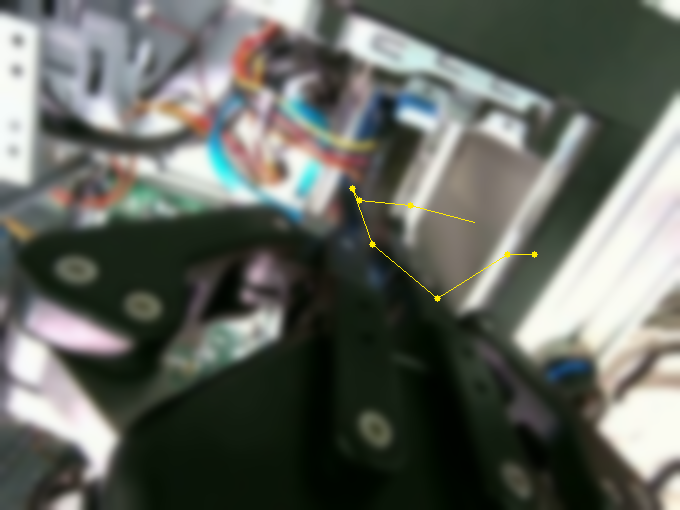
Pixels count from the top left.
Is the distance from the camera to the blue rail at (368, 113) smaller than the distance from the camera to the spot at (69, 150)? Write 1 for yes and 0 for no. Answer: 1
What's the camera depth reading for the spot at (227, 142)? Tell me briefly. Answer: Estimated at 266 millimetres.
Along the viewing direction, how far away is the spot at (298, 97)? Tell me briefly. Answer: 301 millimetres.
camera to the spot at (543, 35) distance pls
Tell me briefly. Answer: Its depth is about 145 millimetres.
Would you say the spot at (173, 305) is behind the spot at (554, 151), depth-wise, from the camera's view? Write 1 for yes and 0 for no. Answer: 0
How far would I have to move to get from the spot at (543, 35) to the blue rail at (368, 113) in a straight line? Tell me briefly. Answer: Best guess: 71 millimetres.
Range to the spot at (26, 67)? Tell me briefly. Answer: 151 millimetres from the camera.
